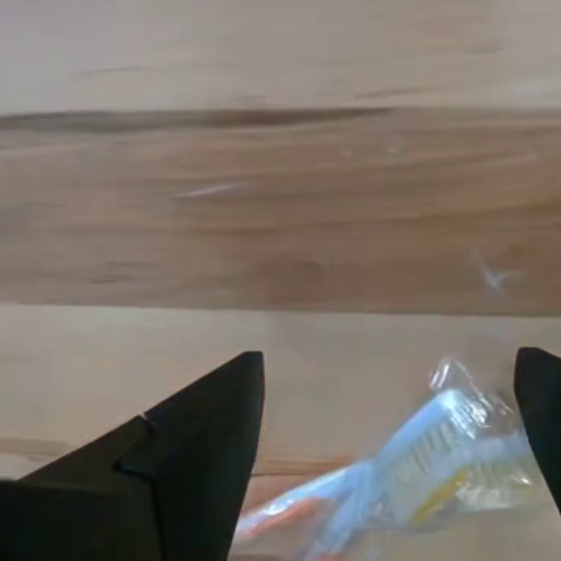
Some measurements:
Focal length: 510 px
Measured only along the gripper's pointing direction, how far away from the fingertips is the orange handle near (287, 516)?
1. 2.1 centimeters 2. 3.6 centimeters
1. 2.1 centimeters
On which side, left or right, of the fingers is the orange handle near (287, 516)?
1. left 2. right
1. left
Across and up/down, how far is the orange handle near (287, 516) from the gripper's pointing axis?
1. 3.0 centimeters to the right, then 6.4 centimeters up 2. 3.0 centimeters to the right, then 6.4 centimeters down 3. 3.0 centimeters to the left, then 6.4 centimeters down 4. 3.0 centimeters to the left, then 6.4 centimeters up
3. 3.0 centimeters to the left, then 6.4 centimeters down
